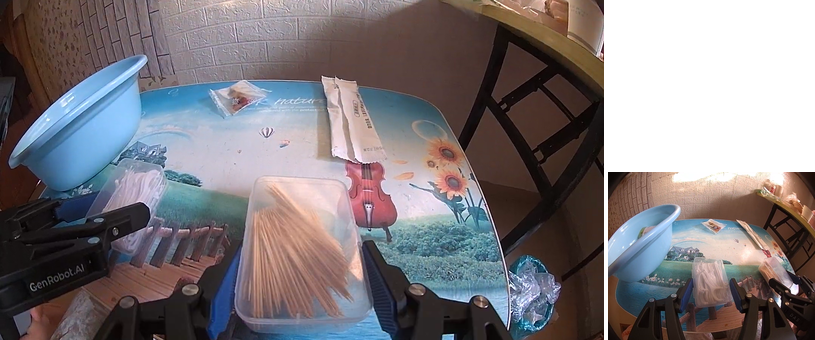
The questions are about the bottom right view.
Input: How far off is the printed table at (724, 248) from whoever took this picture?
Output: about 20.1 cm
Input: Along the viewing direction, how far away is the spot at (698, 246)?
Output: about 19.8 cm
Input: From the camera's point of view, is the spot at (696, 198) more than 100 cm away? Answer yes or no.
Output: no
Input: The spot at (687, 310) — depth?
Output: about 10.6 cm
